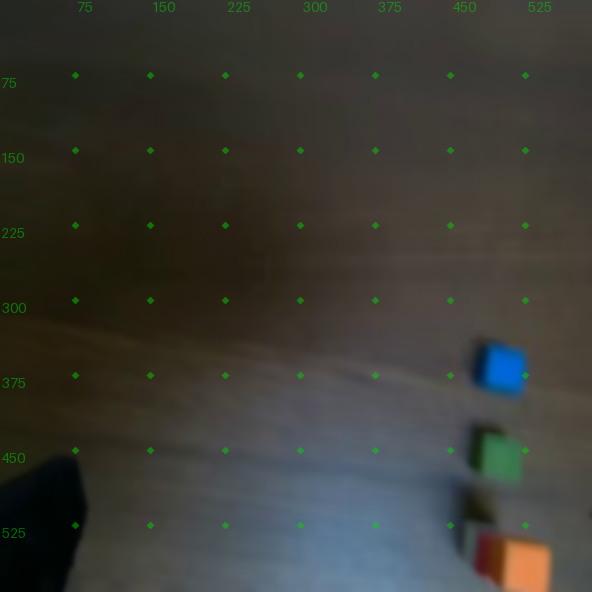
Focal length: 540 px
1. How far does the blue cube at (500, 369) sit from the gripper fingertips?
31.2 cm
